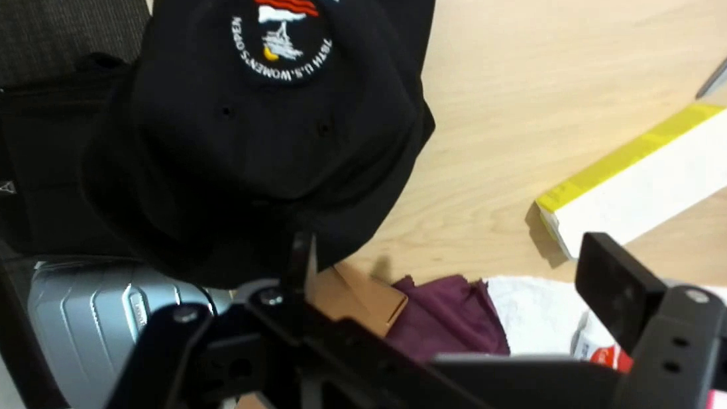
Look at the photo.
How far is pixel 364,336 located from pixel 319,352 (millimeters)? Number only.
10
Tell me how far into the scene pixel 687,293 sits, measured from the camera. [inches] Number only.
4.7
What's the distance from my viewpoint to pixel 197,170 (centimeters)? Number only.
24.2
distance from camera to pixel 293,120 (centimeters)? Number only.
24.7
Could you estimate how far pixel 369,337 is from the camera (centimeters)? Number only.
9.4
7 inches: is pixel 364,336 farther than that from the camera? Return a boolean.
false
